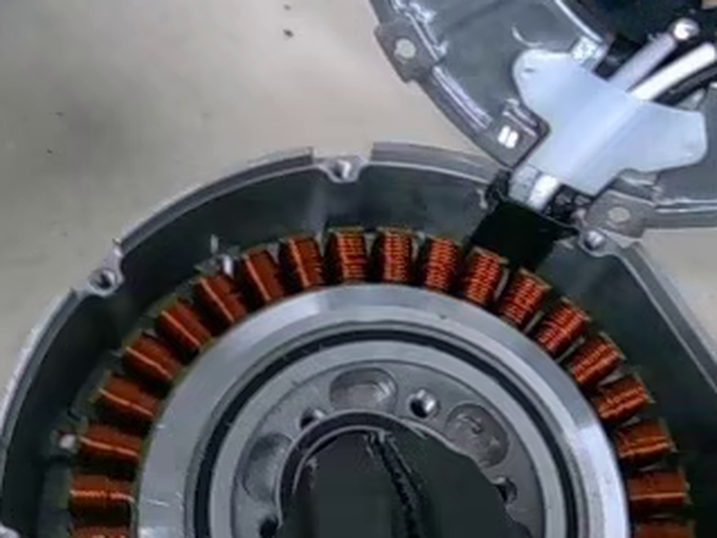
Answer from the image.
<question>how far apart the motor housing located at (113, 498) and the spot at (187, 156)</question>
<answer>6.6 cm</answer>
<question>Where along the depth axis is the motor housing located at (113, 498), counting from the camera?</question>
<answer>10.3 cm</answer>
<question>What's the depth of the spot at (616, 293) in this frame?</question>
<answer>12.2 cm</answer>
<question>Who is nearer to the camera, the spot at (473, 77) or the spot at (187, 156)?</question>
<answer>The spot at (473, 77)</answer>
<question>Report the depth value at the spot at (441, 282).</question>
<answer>12.2 cm</answer>
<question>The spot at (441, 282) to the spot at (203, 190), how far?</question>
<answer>3.4 cm</answer>
